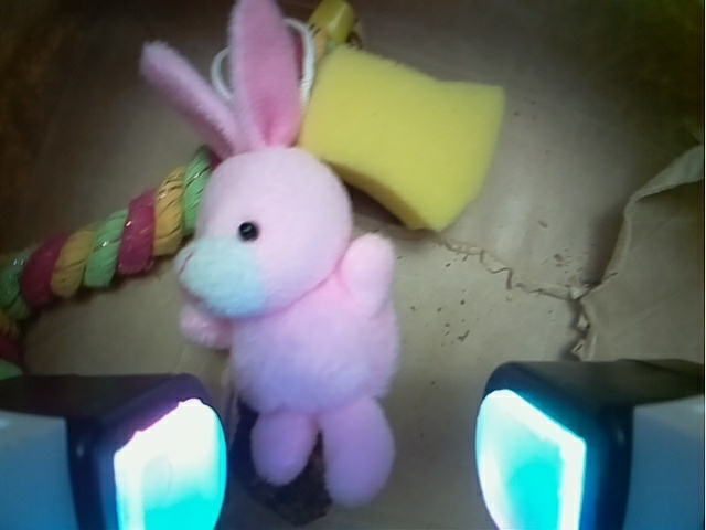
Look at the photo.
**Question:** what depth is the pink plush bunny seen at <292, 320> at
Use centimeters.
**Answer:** Somewhere near 7.9 cm.

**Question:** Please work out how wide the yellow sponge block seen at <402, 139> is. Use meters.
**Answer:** That'd be about 0.034 m.

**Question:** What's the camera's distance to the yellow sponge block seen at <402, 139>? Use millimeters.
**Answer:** It's 89 mm away.

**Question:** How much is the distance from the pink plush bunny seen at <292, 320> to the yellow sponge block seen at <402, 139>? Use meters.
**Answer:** About 0.051 m apart.

